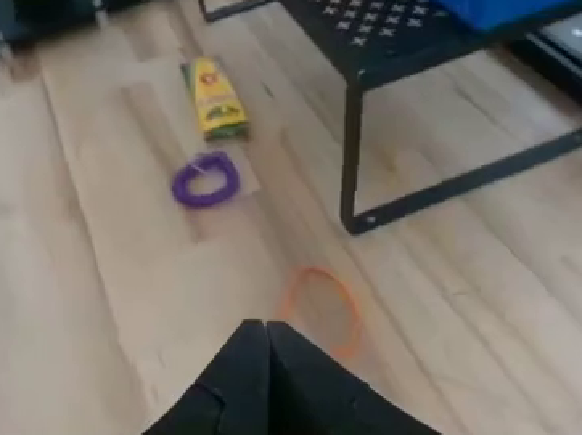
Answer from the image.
the yellow crayon box, width
Measure in meters. Roughly is fine. Leave out the unit. Answer: 0.04
